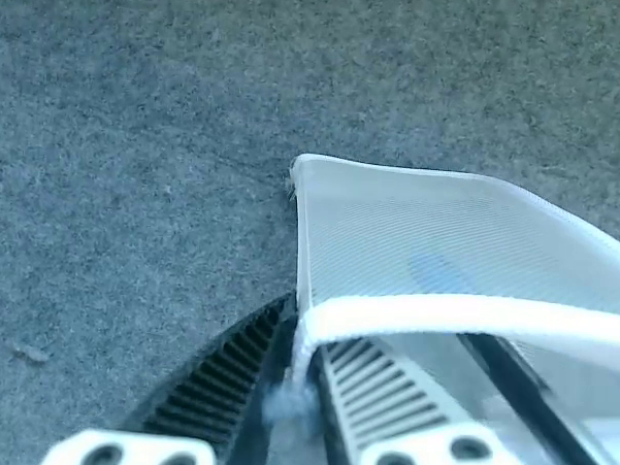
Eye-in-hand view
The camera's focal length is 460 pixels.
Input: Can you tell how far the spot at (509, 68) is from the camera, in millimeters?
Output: About 296 millimeters
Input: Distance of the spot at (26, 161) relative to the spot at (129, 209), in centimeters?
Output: About 7.8 centimeters
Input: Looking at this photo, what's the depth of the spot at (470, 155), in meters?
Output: About 0.290 meters
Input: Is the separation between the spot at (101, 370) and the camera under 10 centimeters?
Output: No
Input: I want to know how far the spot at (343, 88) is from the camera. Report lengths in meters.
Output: About 0.302 meters
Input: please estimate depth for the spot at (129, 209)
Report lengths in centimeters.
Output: About 29.9 centimeters
